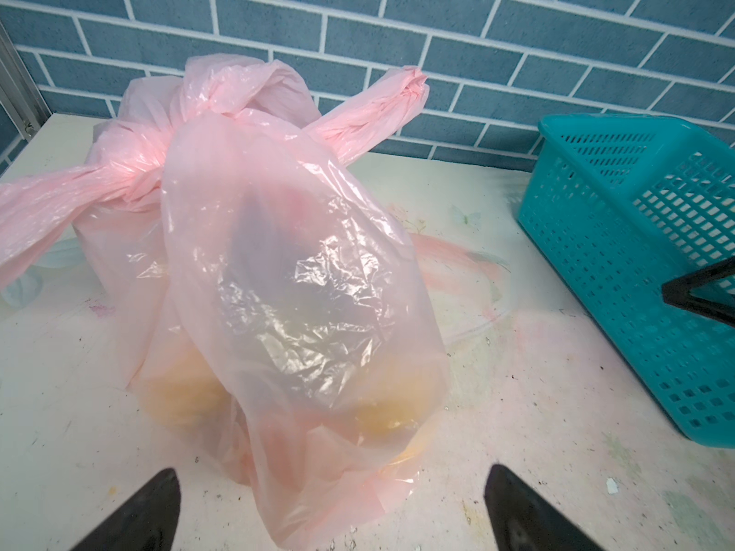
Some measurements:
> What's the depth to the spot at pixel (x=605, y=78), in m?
0.465
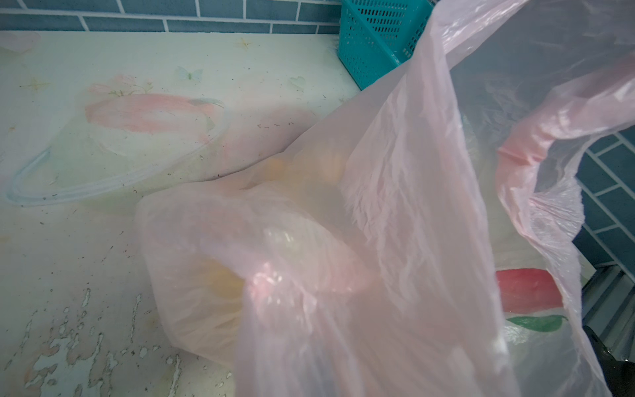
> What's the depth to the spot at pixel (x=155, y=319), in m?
0.232
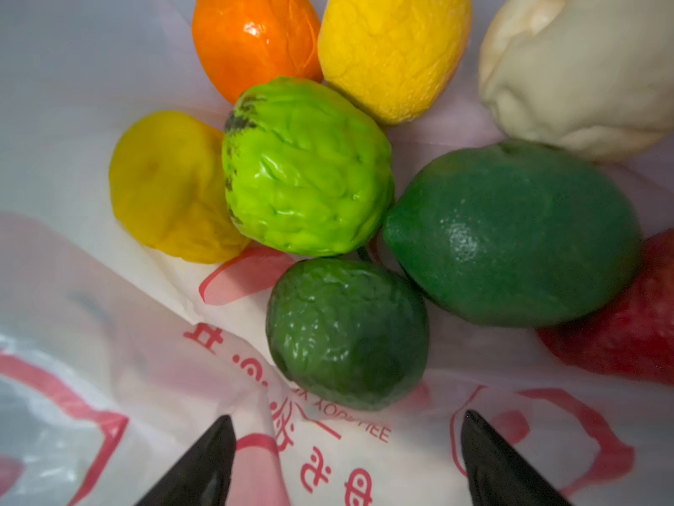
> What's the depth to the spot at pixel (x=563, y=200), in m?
0.089
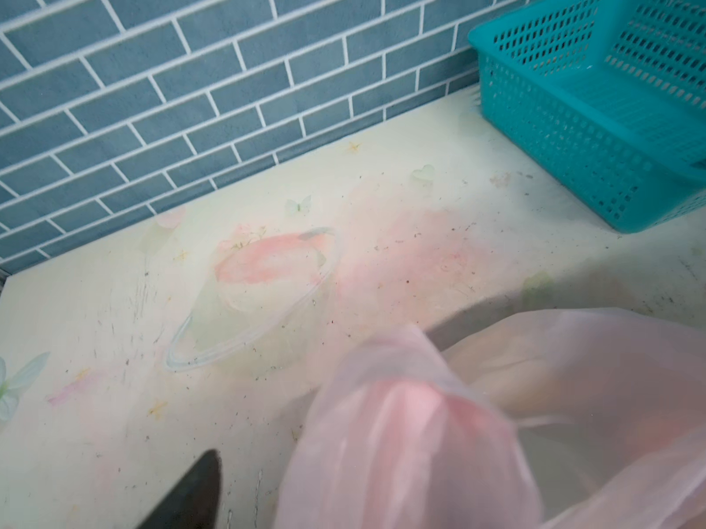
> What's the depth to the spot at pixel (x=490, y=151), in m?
0.473
